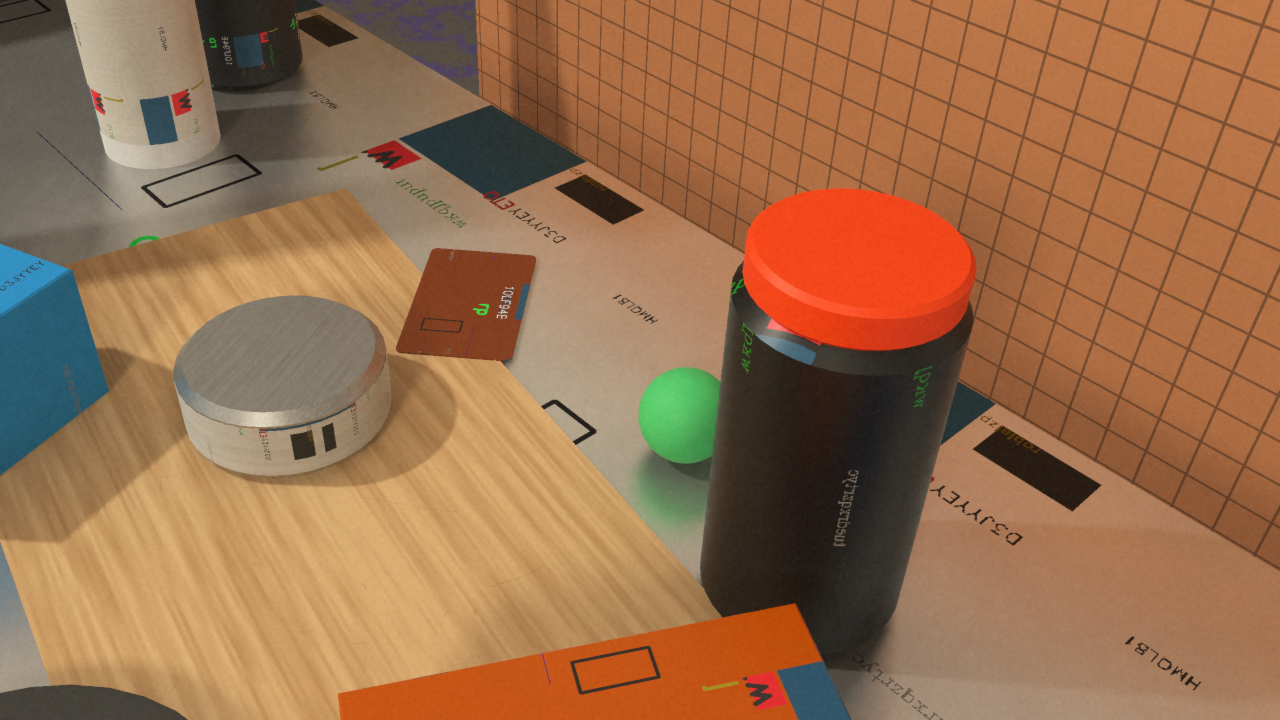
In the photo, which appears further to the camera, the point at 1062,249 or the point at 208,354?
the point at 1062,249

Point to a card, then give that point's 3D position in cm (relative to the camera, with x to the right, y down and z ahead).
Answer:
(468, 305), at (-8.3, -2.6, 58.7)

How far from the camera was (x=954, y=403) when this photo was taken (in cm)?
54.9

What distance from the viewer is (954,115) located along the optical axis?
0.80m

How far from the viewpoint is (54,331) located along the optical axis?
48.8cm

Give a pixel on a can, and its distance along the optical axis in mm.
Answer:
(283, 386), 482 mm

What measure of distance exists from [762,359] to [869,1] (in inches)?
20.68

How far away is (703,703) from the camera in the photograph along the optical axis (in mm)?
335

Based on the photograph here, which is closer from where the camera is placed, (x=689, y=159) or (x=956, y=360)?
(x=956, y=360)

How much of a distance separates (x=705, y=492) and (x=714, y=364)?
0.08 m

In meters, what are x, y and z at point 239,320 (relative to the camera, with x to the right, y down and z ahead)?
(-0.169, -0.017, 0.514)

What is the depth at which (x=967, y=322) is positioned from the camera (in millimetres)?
367

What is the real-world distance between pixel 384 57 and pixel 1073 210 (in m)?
0.45

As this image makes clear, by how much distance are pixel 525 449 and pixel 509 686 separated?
18.3 cm

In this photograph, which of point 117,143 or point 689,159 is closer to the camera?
point 117,143

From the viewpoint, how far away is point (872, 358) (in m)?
0.35

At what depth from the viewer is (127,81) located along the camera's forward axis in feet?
2.11

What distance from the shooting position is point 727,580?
1.398 ft

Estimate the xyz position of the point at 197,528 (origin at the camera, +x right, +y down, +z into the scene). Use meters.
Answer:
(-0.171, 0.065, 0.469)
